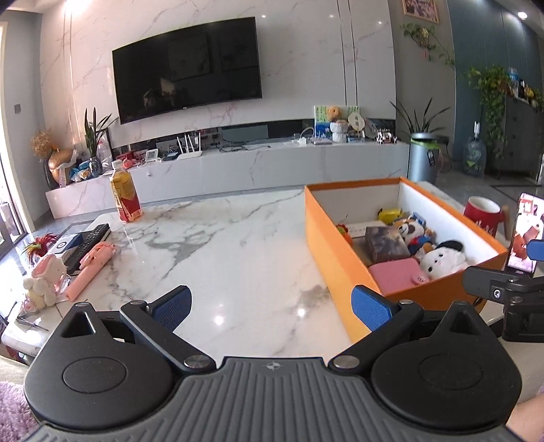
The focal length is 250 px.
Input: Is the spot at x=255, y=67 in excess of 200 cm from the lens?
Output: No.
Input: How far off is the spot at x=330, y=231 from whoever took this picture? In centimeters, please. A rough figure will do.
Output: 32 cm.
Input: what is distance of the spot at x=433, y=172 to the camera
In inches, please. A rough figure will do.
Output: 64 in.
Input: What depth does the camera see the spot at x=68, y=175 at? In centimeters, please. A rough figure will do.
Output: 171 cm.
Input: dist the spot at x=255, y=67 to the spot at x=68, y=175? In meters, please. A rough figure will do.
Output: 1.86 m.
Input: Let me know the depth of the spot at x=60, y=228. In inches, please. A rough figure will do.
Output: 66 in.
